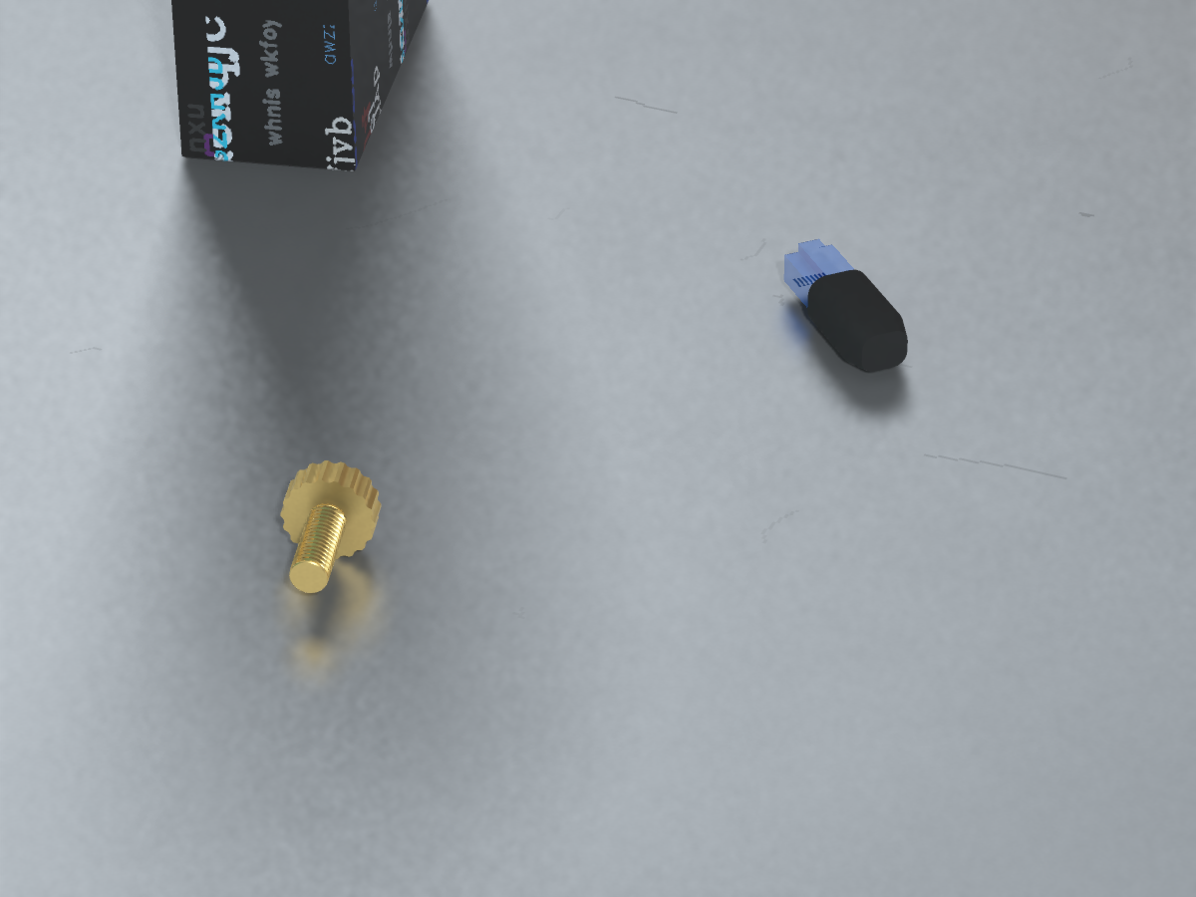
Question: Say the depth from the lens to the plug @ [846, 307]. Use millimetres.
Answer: Close to 955 millimetres.

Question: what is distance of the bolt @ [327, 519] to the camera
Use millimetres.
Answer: The bolt @ [327, 519] sits about 887 millimetres away.

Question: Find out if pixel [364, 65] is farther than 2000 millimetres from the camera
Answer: No.

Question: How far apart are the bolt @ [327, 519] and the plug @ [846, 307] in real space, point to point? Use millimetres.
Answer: Just about 134 millimetres.

